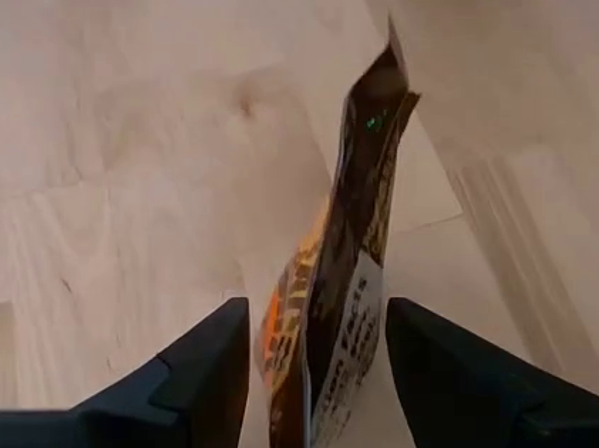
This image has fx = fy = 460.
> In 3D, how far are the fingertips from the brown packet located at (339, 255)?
2.2 cm in a straight line.
